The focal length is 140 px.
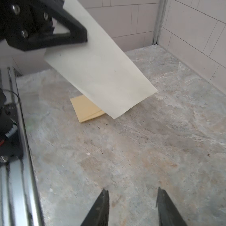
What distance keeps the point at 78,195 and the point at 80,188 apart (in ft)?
0.044

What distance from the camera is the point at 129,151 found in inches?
14.95

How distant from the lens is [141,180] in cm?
32.9

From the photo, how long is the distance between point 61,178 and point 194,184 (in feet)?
1.099

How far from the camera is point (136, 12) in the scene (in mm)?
691

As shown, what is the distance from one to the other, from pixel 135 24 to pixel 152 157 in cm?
65.9

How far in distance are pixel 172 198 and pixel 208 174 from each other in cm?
12.5

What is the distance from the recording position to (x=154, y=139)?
1.309 feet

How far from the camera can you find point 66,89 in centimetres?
54.5

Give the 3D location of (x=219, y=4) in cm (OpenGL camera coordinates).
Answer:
(40.1, 38.2, -47.9)

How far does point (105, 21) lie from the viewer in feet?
2.177

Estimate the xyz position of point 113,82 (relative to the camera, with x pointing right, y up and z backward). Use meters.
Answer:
(0.002, 0.038, -0.190)

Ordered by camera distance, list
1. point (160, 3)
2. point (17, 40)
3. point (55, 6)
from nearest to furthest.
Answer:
1. point (55, 6)
2. point (17, 40)
3. point (160, 3)

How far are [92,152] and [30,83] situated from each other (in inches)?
14.78

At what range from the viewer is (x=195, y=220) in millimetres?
268

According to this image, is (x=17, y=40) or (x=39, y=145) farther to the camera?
(x=39, y=145)

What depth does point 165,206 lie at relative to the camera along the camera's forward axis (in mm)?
69

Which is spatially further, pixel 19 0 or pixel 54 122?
pixel 54 122

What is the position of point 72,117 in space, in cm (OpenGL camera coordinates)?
(-12.7, -1.4, -46.5)

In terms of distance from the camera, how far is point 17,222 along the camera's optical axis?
0.979ft

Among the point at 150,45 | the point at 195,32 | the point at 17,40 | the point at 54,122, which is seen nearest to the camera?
the point at 17,40

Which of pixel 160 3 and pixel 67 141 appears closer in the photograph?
pixel 67 141

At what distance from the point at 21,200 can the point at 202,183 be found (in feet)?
1.414
